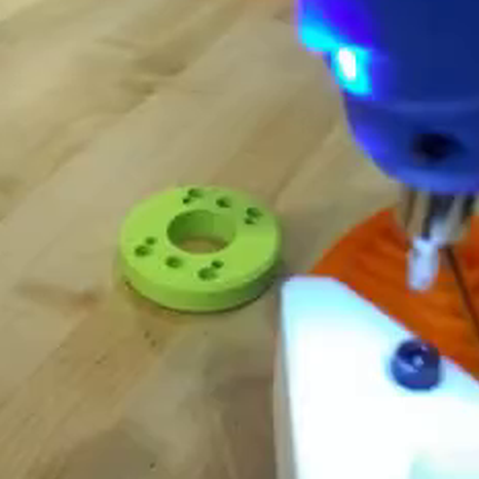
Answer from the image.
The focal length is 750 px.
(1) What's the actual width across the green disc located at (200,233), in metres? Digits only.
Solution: 0.08
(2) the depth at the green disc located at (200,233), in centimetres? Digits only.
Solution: 43
